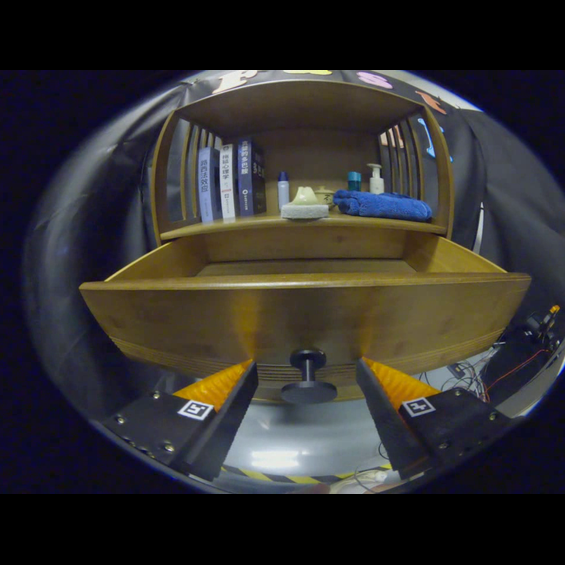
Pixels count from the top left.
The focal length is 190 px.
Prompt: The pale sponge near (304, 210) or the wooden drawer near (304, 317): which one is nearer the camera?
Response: the wooden drawer

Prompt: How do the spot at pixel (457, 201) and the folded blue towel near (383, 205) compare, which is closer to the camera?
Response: the folded blue towel near (383, 205)

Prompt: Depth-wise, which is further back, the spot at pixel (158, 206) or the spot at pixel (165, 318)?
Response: the spot at pixel (158, 206)

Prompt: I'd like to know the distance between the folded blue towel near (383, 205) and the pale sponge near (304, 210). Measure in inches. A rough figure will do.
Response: roughly 6 inches

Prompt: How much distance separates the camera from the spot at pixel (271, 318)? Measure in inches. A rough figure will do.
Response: roughly 5 inches

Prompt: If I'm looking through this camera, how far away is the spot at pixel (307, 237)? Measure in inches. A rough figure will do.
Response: roughly 16 inches

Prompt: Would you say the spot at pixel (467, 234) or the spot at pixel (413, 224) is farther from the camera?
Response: the spot at pixel (467, 234)

